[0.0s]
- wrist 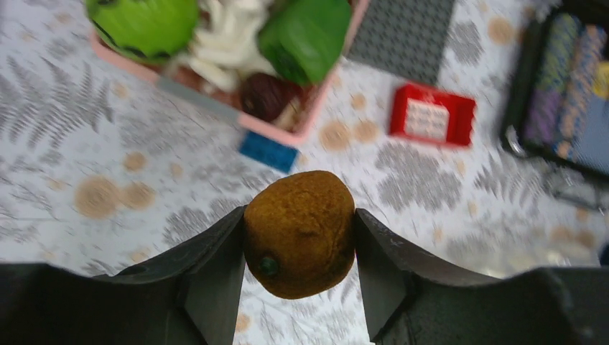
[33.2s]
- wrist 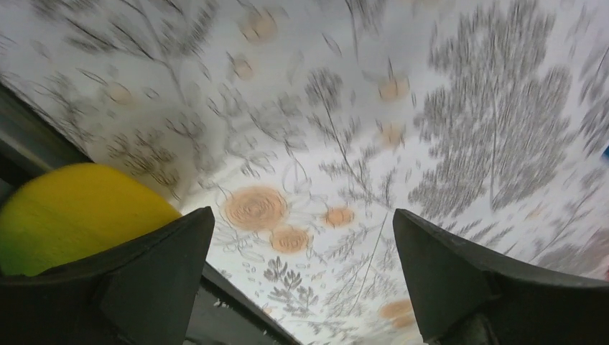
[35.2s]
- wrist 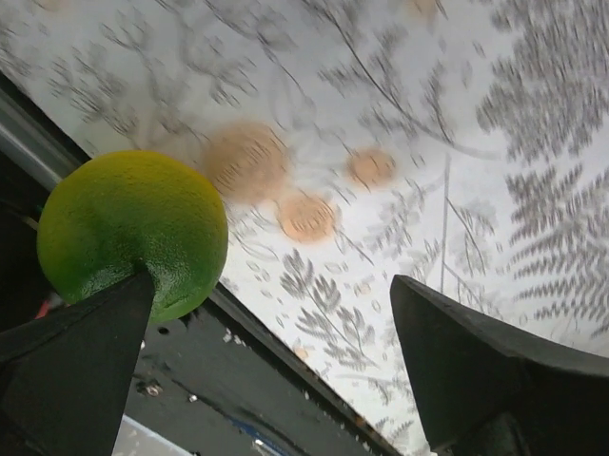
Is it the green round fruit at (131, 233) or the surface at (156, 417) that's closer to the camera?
the green round fruit at (131, 233)
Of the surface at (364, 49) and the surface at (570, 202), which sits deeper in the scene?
the surface at (570, 202)
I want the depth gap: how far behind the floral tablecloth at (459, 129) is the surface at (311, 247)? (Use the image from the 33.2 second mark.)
5.2 cm
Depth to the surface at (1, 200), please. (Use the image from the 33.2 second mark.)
15.0 cm
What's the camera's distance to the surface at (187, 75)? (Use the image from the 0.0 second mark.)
29.7 cm
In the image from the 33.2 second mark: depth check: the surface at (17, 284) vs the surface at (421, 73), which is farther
the surface at (421, 73)
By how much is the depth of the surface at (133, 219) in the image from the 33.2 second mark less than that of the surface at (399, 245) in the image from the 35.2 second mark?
7.8 cm
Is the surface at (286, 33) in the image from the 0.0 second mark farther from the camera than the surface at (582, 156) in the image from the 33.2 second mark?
yes
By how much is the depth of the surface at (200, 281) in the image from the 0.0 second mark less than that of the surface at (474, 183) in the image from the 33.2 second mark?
12.6 cm
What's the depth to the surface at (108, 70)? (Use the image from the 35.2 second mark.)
15.5 cm
